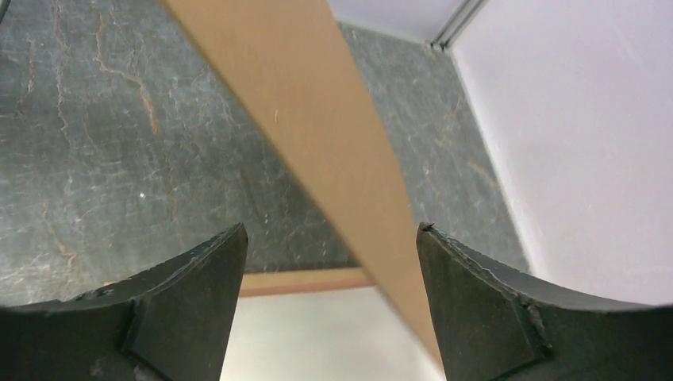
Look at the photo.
**Question:** Is the point at column 428, row 366 out past 800 millimetres from the camera?
**Answer:** No.

**Question:** So how far away from us is the point at column 499, row 74 in this picture, in millimetres?
**Answer:** 646

**Question:** How far into the scene is the point at column 444, row 194, counting from the camera, in millimetres?
**Answer:** 530

**Question:** What depth would a depth sensor at the camera report for the point at column 501, row 63, in millimetres?
**Answer:** 645

**Question:** Guess how far the point at column 374, row 43 is from the lens. I need it in millimetres.
**Answer:** 641

